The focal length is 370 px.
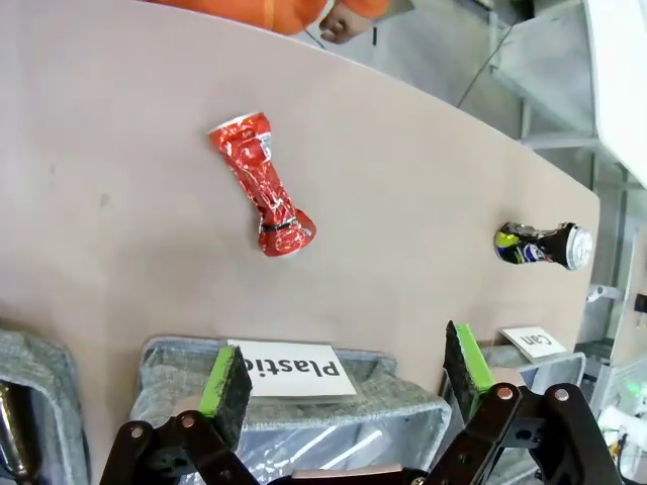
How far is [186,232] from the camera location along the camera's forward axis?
30.6 centimetres

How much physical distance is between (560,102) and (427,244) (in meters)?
1.910

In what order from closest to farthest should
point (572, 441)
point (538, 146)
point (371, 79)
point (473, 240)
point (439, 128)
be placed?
1. point (572, 441)
2. point (371, 79)
3. point (439, 128)
4. point (473, 240)
5. point (538, 146)

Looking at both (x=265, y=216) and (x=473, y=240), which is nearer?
(x=265, y=216)

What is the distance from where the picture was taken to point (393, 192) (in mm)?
390

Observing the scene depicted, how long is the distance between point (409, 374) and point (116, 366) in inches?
13.16

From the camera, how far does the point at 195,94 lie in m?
0.294

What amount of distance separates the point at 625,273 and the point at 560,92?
2025 mm

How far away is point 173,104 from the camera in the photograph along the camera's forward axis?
0.287 meters

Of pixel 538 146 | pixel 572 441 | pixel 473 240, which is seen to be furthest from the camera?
pixel 538 146

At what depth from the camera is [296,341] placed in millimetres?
363

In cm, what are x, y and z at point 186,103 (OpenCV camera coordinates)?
(-12.2, -12.8, 29.2)

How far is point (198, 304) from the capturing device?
318 millimetres

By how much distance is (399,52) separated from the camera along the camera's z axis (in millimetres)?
1359

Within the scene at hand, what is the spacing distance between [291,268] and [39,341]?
0.826ft

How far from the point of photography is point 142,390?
26.3 cm

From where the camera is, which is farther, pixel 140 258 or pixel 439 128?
pixel 439 128

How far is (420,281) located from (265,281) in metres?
0.184

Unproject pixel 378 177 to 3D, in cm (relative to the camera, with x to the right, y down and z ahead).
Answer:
(5.7, -7.5, 38.0)

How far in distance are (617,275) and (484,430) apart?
3411 mm

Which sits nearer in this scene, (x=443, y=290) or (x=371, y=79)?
(x=371, y=79)

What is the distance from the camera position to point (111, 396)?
28.9 centimetres

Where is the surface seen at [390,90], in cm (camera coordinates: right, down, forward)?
(7.3, -17.4, 37.5)
